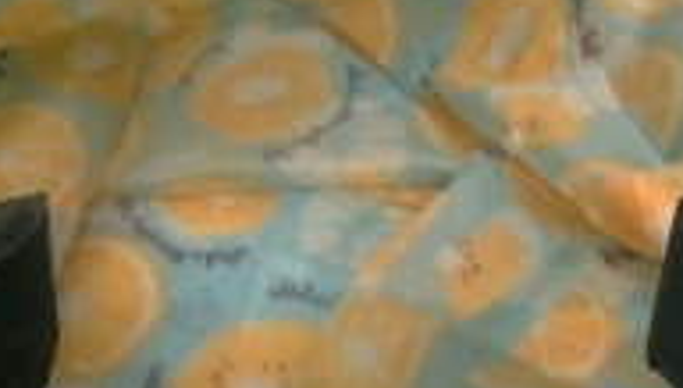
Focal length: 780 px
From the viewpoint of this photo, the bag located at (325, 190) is 24.1 centimeters away.
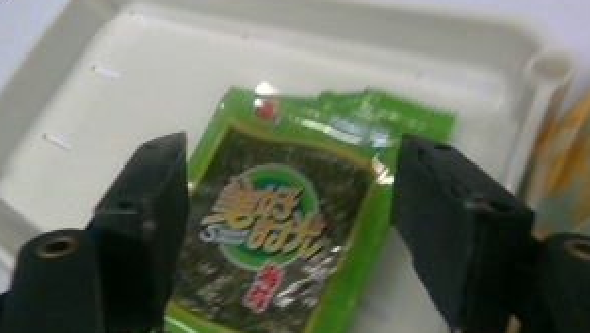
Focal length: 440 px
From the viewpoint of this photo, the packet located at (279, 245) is 19.9 centimeters away.
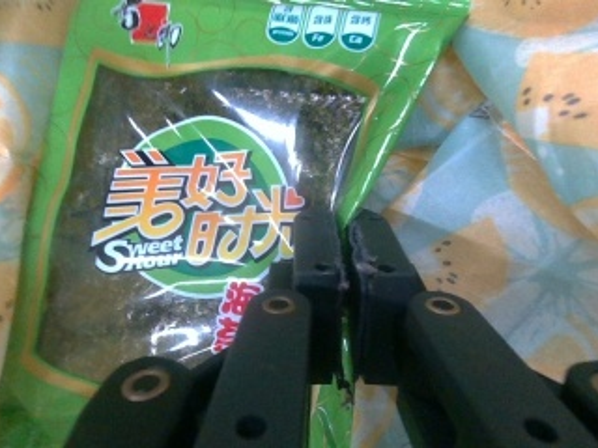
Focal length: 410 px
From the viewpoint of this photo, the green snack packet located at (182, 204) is 9.7 centimeters away.
